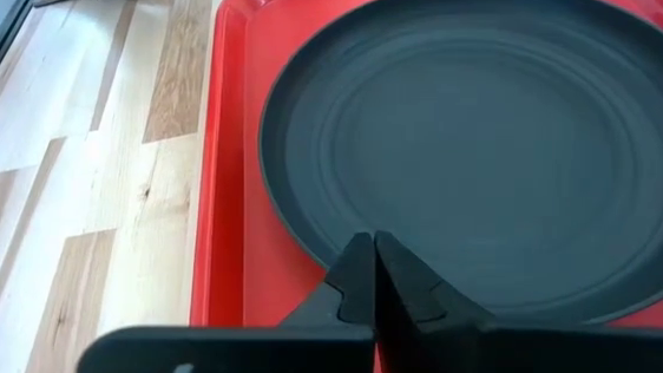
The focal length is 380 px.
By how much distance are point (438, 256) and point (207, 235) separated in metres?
0.128

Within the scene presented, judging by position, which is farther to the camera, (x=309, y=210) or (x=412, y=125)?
(x=412, y=125)

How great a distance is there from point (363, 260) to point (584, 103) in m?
0.232

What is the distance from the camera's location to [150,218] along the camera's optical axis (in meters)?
0.257

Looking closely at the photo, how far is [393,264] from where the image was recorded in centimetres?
8.2

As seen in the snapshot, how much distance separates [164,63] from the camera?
35.1 cm

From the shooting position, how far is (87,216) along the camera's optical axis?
26.6 cm

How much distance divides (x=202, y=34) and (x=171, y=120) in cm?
11.2

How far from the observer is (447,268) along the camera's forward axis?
195mm

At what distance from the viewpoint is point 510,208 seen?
0.212 m

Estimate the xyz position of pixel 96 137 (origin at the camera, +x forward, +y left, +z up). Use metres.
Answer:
(0.309, 0.194, 0.040)

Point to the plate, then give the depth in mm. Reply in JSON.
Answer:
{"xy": [491, 136], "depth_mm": 242}

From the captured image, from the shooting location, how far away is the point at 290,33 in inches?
13.49

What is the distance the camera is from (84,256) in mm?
248

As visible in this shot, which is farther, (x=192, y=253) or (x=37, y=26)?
(x=37, y=26)

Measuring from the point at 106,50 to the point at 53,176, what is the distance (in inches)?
6.15

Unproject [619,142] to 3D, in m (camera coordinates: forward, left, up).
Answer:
(0.221, -0.167, 0.026)
